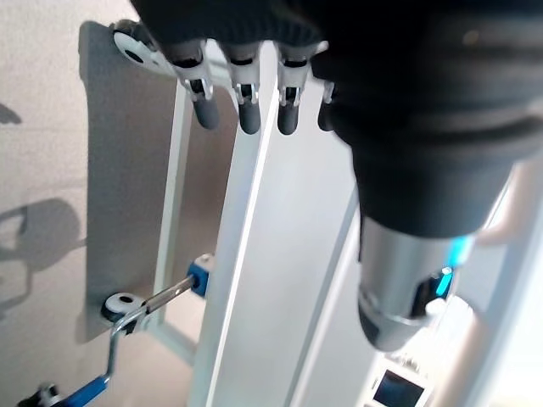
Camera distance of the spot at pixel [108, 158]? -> Estimated at 0.619 metres.
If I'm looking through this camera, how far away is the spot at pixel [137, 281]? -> Close to 0.789 metres.
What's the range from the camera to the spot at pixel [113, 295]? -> It's 0.725 metres away.
